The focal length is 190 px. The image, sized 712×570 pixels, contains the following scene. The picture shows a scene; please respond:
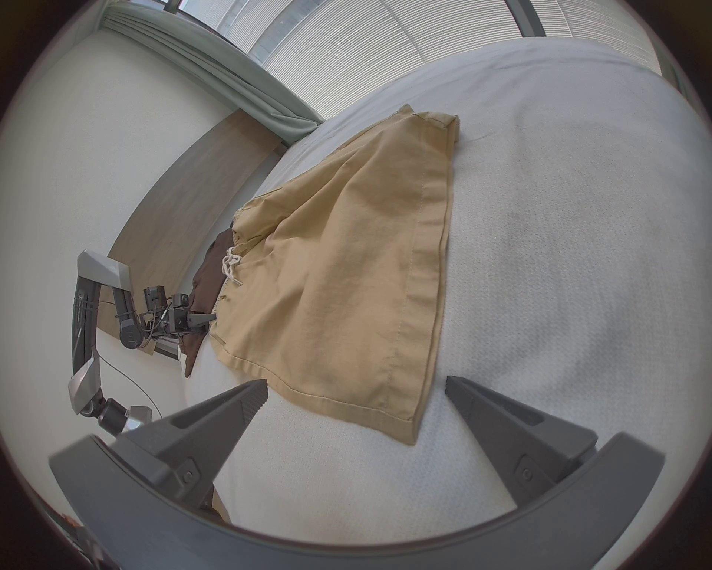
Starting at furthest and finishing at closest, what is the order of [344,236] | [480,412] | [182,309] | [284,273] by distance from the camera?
[182,309]
[284,273]
[344,236]
[480,412]

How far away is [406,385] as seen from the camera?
91mm

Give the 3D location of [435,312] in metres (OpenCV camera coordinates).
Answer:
(0.044, 0.015, 0.100)

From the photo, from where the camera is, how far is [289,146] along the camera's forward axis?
3.705 ft

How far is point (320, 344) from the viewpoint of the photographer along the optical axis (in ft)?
0.44

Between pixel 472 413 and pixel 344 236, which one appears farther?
pixel 344 236

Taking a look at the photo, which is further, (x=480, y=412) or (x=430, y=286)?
(x=430, y=286)

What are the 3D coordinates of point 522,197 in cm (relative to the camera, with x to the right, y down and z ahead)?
(10.6, -5.6, 9.1)

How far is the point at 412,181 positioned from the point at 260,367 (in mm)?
222

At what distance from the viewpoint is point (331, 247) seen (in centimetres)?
15.2

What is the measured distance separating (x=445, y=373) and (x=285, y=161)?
1.11 meters

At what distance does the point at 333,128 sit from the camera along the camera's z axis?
0.62m

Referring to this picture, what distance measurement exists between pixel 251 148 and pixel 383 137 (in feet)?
4.20

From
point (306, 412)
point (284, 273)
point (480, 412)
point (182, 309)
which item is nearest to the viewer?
point (480, 412)

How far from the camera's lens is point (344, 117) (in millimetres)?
641

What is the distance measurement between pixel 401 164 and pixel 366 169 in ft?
0.10

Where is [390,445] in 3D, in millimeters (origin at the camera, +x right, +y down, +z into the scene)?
(18, 81, 80)

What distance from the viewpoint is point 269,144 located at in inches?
40.90

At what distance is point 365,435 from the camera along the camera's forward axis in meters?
0.09

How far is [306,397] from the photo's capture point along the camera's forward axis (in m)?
0.12

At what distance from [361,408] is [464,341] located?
6.8 cm
